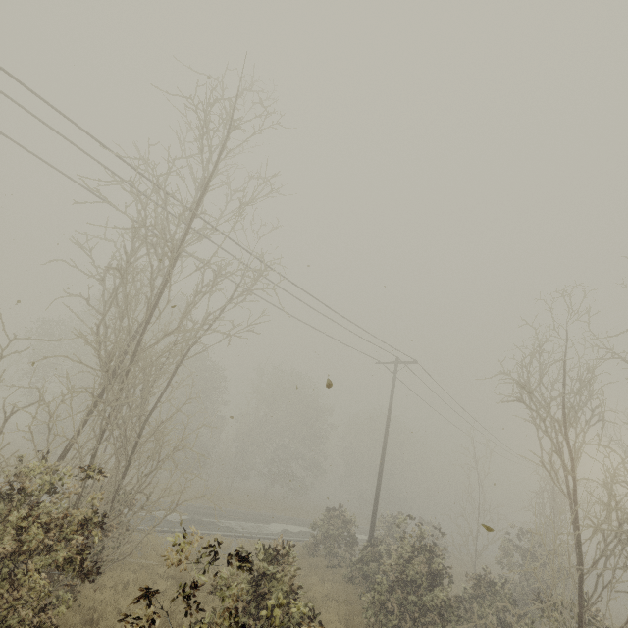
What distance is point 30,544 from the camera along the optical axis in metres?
4.69

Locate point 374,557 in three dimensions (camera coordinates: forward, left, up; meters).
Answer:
(14.72, -2.83, -11.43)

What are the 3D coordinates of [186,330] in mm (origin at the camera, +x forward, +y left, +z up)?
(8438, 3415, -435)

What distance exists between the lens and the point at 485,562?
33.7 metres

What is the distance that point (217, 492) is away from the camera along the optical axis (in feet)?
105

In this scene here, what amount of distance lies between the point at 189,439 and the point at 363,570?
2272 centimetres

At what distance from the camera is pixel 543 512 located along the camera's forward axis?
59.4 ft

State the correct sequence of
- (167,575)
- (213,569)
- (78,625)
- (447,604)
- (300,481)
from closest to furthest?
(78,625) < (447,604) < (167,575) < (213,569) < (300,481)

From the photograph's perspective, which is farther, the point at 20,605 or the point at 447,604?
the point at 447,604

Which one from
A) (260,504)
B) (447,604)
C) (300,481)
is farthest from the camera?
(300,481)

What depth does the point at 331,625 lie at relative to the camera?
33.1 feet

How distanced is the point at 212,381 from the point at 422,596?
2563 centimetres

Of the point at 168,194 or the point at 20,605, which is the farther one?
the point at 168,194

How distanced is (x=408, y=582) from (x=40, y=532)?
11654mm

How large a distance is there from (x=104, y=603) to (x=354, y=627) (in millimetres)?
7871

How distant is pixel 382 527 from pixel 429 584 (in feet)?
37.5

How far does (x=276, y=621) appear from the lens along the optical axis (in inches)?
108

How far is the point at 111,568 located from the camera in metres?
10.6

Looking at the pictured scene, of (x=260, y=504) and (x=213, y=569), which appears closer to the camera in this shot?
(x=213, y=569)

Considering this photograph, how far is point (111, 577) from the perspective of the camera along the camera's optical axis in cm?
1029
